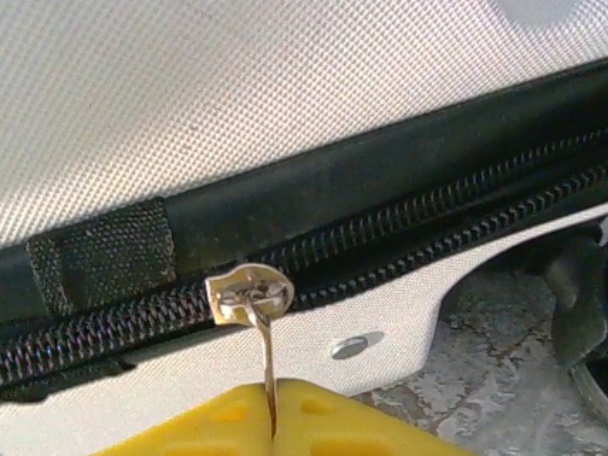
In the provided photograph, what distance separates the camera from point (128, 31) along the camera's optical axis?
0.074 metres

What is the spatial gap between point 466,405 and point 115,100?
0.154 m

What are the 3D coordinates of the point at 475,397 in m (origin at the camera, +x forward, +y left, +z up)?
(0.188, -0.056, -0.055)

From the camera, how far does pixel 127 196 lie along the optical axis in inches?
3.64

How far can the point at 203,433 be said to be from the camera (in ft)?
0.242

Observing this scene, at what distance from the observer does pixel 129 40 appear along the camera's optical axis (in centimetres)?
7.5

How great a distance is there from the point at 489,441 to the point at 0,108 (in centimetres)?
16.7

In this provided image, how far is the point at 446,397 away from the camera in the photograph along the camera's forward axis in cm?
18.9

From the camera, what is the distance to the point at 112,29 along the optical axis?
73 millimetres

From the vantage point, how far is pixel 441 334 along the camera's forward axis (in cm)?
20.2

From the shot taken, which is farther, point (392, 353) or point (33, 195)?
point (392, 353)

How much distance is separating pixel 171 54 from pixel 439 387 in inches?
5.95

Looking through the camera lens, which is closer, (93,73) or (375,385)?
(93,73)

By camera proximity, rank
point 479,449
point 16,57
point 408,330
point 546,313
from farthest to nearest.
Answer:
point 546,313, point 479,449, point 408,330, point 16,57

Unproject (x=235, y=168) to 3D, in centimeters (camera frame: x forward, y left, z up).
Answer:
(9.6, 1.2, 1.0)

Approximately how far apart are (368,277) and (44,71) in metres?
0.066

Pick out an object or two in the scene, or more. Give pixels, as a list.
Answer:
- slider [249, 293]
- black zipper band [408, 193]

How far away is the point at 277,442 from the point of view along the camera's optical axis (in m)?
0.071
